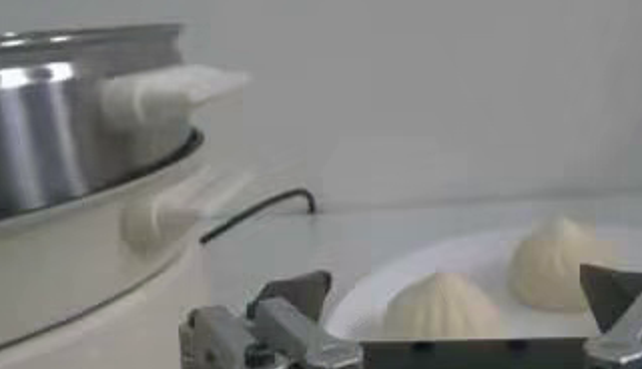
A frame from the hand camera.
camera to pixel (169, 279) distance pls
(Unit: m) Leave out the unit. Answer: 0.410
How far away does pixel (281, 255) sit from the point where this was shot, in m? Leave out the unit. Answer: 0.642
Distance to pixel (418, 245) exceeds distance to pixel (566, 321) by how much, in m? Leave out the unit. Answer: 0.174
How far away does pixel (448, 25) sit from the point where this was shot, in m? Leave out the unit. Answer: 0.695
